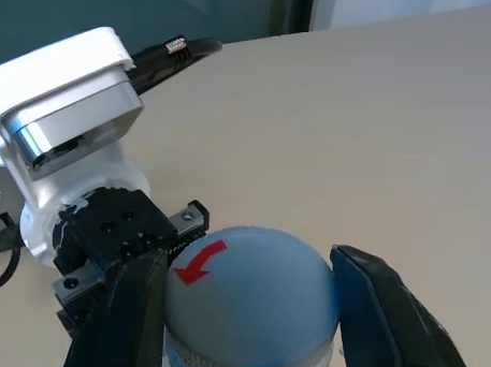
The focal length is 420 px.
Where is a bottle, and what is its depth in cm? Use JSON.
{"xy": [251, 303], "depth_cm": 11.1}
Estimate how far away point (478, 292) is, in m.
0.35
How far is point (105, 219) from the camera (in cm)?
18.8
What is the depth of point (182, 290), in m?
0.11
